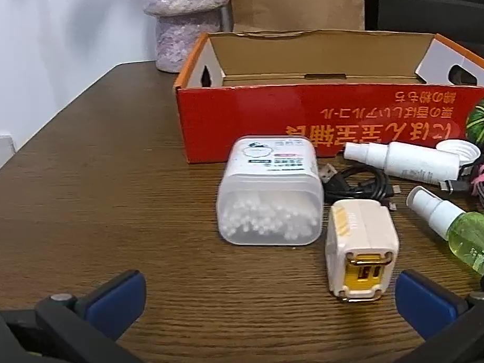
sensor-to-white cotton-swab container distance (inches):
9.3
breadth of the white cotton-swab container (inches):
2.5
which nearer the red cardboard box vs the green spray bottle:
green spray bottle
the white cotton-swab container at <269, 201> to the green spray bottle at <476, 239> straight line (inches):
5.1
